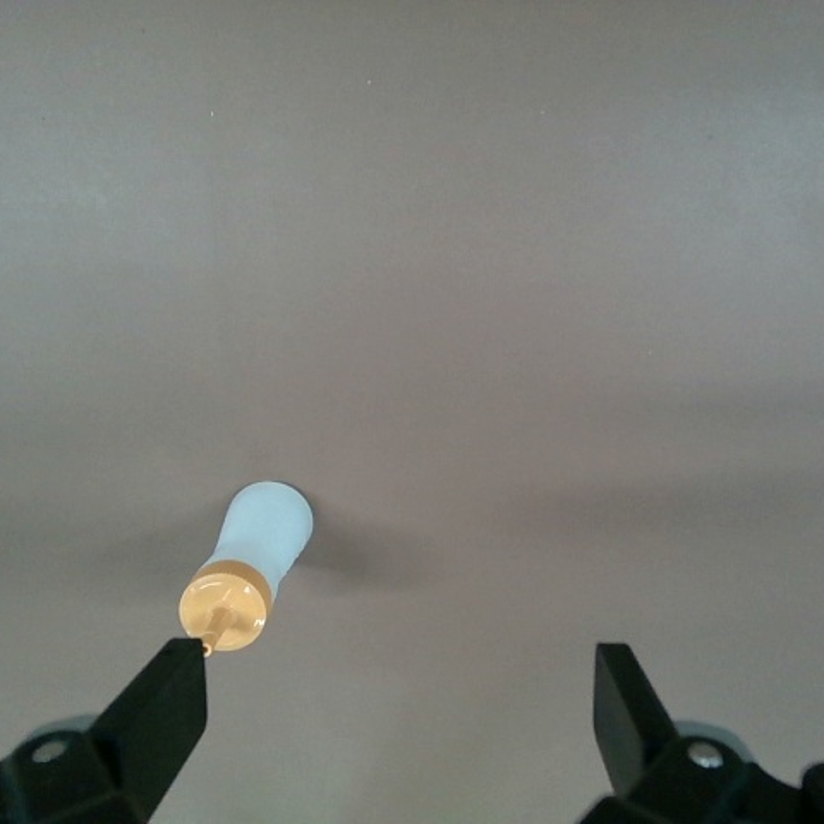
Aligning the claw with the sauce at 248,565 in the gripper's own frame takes 0.114 m left and 0.065 m down.
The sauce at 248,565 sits 0.284 m from the gripper's fingertips.
